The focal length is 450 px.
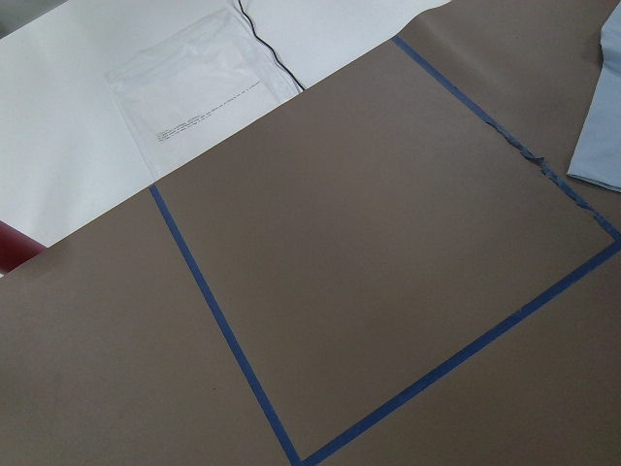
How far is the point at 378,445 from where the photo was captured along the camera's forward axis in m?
0.428

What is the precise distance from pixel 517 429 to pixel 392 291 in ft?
0.566

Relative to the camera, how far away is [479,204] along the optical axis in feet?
1.686

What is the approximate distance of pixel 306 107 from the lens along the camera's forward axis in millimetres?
621

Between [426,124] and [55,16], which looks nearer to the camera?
[426,124]

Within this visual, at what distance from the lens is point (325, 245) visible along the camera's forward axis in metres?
0.527

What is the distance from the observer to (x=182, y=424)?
46.9 cm

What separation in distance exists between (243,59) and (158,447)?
65.6cm

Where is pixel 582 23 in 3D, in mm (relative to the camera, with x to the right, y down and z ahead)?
(361, -282, 597)

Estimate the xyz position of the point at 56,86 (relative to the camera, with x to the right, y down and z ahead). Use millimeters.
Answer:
(-507, -297, 897)

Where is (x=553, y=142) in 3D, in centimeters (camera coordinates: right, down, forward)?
(28.5, -11.0, 53.0)

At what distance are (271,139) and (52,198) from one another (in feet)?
1.414

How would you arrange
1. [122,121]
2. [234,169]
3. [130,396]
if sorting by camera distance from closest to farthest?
[130,396] → [234,169] → [122,121]

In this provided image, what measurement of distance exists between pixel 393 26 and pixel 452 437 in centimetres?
67.8

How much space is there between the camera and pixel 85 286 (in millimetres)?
562

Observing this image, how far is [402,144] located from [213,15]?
1.824ft

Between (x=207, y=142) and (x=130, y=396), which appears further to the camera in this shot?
(x=207, y=142)

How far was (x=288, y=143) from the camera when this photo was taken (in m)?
0.601

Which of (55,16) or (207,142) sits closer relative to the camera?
(207,142)

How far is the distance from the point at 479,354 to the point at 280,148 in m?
0.348

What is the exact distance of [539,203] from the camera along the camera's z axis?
0.502 meters

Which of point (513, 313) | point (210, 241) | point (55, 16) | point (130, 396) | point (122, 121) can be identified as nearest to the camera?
point (513, 313)

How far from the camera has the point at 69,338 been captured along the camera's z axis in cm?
53.5
